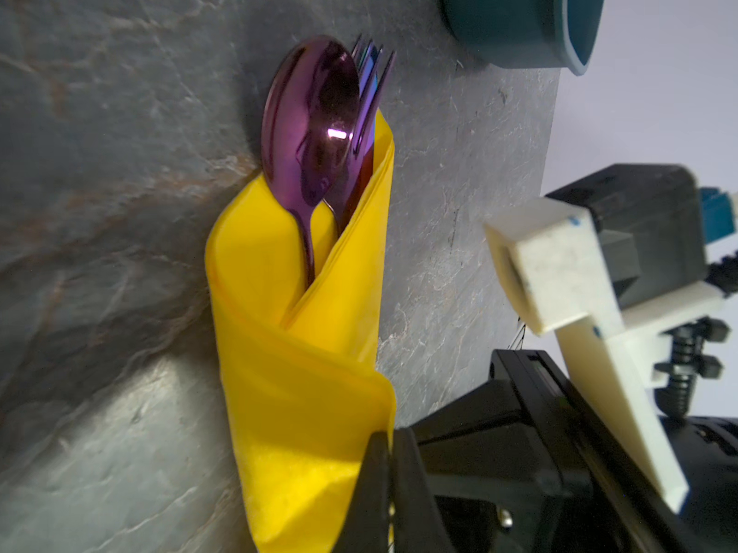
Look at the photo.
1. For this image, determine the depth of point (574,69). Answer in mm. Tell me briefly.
Point (574,69) sits 190 millimeters from the camera.
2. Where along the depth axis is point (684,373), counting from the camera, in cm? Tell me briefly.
Measured from the camera, point (684,373) is 9.7 centimeters away.
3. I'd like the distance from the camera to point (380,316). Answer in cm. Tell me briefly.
The estimated depth of point (380,316) from the camera is 19.2 centimeters.
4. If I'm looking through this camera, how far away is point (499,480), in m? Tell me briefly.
From the viewpoint of this photo, point (499,480) is 0.096 meters away.
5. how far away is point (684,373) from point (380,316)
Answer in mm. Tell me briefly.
The Euclidean distance from point (380,316) to point (684,373) measures 135 millimeters.
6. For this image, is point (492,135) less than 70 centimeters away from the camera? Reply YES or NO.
YES
